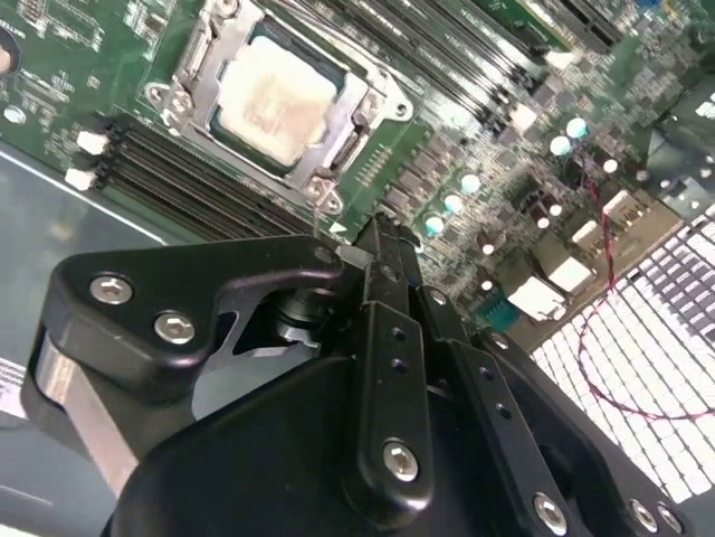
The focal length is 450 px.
Tell me by how much the cpu cover at pixel <360, 112> is farther from the camera than point <123, 502>.
1. 255 mm
2. 44 mm
3. 79 mm
4. 142 mm
4
dist point <276, 201> to the cpu cover at pixel <360, 112>?
1. 40 mm
2. 61 mm
2
Are the camera and the motherboard at pixel <447, 157> separated by more than 320 mm?
1. No
2. Yes
1
For this image, determine the depth of point <327, 148>.
1. 422 mm
2. 44 mm
3. 199 mm
4. 94 mm
3
